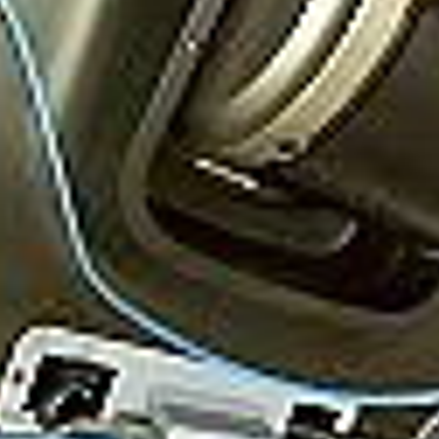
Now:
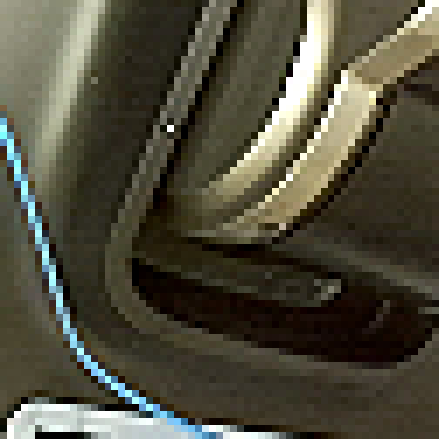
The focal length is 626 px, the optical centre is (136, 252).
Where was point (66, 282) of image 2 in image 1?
[80, 205]
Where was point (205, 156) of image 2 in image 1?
[226, 75]
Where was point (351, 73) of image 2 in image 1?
out of view
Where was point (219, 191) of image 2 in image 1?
[239, 107]
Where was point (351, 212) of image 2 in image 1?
[372, 132]
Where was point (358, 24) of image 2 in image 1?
out of view
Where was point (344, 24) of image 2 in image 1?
out of view
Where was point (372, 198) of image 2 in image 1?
[394, 117]
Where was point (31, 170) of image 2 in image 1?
[49, 88]
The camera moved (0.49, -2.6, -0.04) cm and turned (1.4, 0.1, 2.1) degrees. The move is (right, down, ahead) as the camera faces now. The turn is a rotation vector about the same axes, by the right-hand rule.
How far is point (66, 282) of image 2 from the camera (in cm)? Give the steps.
In image 1: (80, 205)
Lens distortion: small
Corrected for the turn = (80, 205) rotated by (-1.4, -0.1, -2.1) degrees = (78, 222)
Parallax in y = 222 - 282 = -60 px
Pixels from centre = 222 - 252 = -30 px
Depth = (focal length × move down - pixels from centre × move ahead) / parallax = (626 × (-2.6) - (-30) × (-0.04)) / (-60) = (-1627.6 - 1.2) / (-60) = -1628.8 / (-60) = 27.1 cm
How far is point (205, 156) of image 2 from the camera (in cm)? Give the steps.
In image 1: (226, 75)
Lens distortion: small
Corrected for the turn = (226, 75) rotated by (-1.4, -0.1, -2.1) degrees = (218, 88)
Parallax in y = 88 - 156 = -68 px
Pixels from centre = 88 - 252 = -164 px
Depth = (focal length × move down - pixels from centre × move ahead) / parallax = (626 × (-2.6) - (-164) × (-0.04)) / (-68) = (-1627.6 - 6.56) / (-68) = -1634.16 / (-68) = 24.0 cm
